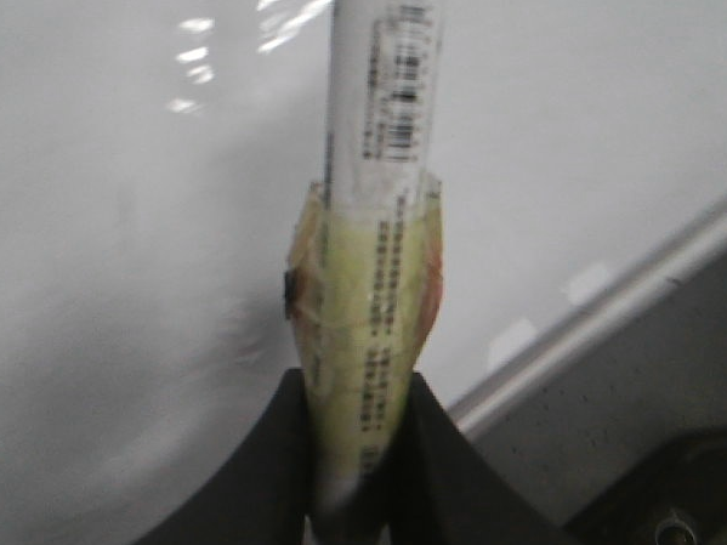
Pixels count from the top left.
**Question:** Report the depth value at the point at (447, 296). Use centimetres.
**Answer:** 19.3

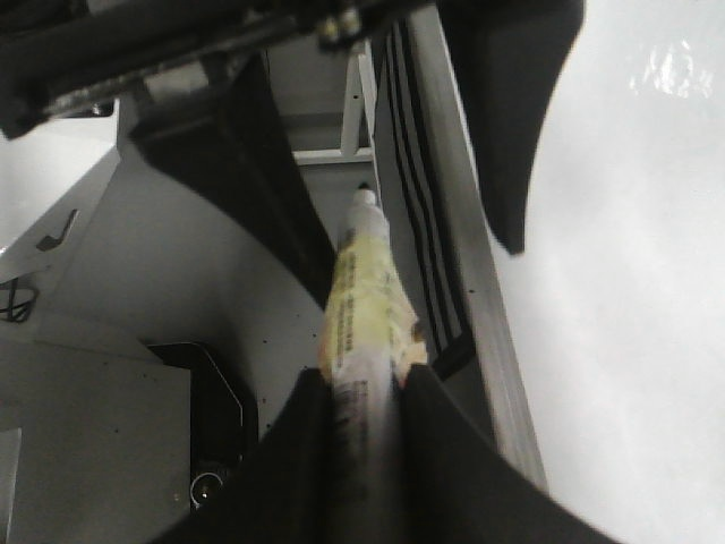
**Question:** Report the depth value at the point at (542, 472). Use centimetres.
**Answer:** 26.0

